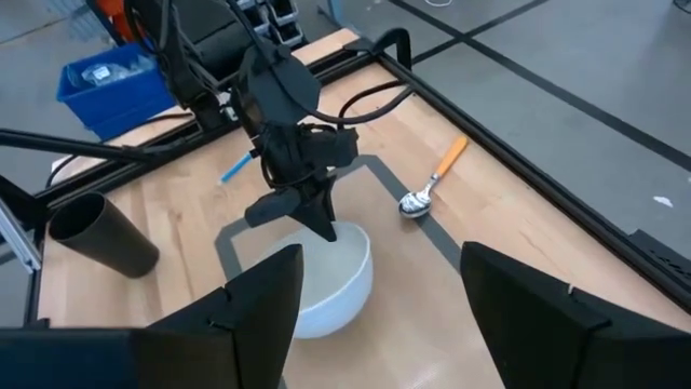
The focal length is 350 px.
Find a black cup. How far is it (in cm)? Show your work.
Pixel: (90, 227)
Endpoints: (94, 260), (119, 210)
Size in pixels = √((119 − 94)² + (260 − 210)²) = 56 px
Physical size ≈ 7.3 cm
Distance from the camera = focal length × physical size ÷ size in pixels = 350 × 7.3 ÷ 56 = 45.6 cm
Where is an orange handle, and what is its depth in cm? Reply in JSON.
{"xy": [457, 149], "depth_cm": 55.9}
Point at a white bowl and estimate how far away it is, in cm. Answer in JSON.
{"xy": [339, 271], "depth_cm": 42.4}
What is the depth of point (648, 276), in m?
0.391
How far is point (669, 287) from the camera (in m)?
0.374
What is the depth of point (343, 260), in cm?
42.9
